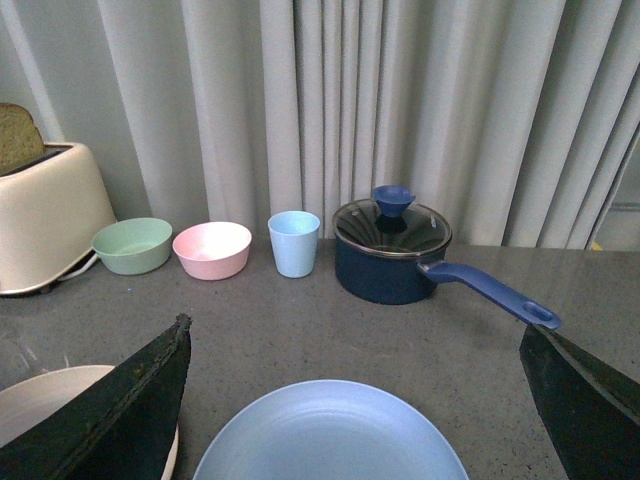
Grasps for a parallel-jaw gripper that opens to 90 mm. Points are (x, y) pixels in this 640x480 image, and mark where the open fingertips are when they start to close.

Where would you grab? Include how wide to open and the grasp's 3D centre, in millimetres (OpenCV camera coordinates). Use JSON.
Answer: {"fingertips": [[268, 252], [323, 249]], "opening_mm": 79, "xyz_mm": [-35, 9, 576]}

